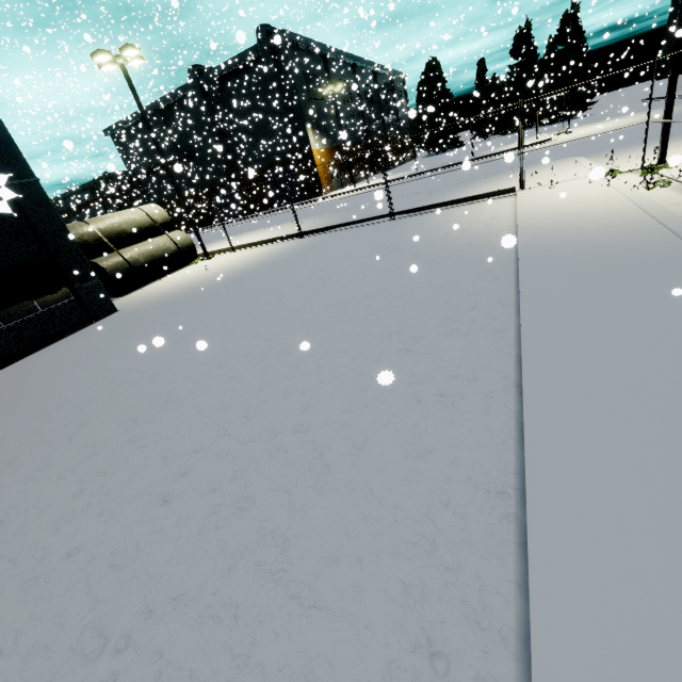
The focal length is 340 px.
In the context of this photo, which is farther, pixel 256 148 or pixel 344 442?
pixel 256 148

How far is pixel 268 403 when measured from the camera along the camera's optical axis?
5.05 meters

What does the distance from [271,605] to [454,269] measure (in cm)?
722

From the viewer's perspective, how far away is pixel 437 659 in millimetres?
2084

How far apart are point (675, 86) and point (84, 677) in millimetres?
17307

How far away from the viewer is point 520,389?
12.9 ft

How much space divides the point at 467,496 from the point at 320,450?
164 centimetres

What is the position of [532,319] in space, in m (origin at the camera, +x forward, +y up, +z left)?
(4.87, 0.31, -2.73)

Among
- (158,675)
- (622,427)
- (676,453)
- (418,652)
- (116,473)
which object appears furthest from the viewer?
(116,473)

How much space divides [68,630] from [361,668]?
8.30ft

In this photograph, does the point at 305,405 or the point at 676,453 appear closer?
the point at 676,453

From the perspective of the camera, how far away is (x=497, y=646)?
6.79 feet

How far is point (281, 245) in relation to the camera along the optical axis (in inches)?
693

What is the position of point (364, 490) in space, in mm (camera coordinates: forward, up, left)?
(3264, -1433, -229)

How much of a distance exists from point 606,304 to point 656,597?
388cm

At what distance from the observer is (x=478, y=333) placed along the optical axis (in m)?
5.21

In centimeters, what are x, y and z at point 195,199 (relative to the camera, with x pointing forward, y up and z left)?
(4891, 2025, 2086)

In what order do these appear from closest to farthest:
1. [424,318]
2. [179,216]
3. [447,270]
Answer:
1. [424,318]
2. [447,270]
3. [179,216]

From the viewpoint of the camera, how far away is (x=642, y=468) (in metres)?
2.62

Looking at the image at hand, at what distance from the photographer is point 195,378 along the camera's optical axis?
645 cm

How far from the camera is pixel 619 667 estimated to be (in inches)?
69.4

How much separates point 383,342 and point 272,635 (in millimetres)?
4086

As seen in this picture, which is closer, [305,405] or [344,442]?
[344,442]
